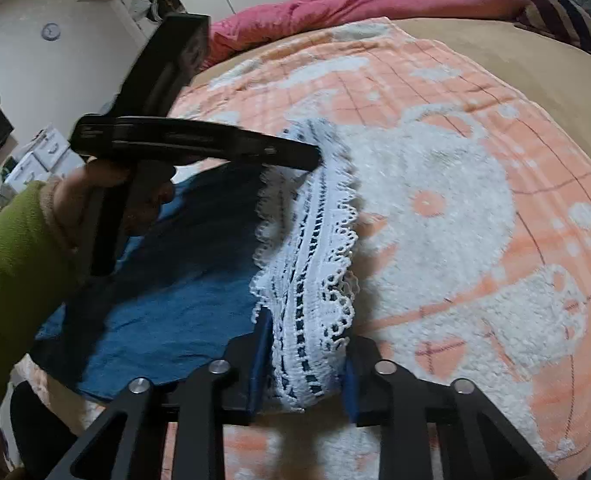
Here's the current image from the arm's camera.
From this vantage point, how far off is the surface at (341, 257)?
4.4 in
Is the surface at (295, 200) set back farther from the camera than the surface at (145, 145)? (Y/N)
Y
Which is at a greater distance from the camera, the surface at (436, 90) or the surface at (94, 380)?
the surface at (436, 90)
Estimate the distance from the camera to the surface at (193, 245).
7.5 in
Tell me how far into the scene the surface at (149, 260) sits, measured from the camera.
8.1 in
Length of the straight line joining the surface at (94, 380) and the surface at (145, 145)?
7.8 in
